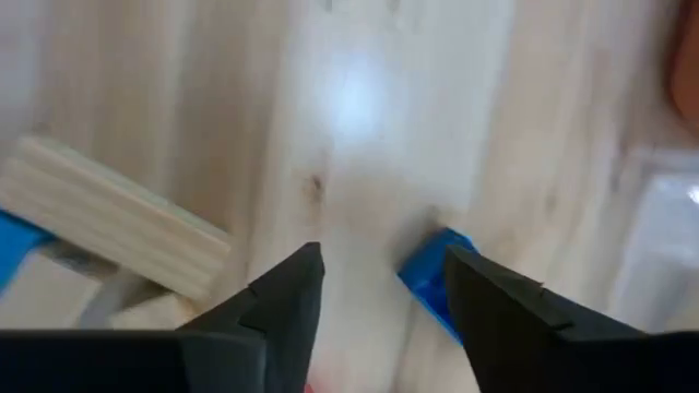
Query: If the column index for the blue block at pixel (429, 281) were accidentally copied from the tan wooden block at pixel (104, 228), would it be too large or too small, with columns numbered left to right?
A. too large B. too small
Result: B. too small
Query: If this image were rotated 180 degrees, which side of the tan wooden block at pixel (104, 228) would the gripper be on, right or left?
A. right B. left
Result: B. left
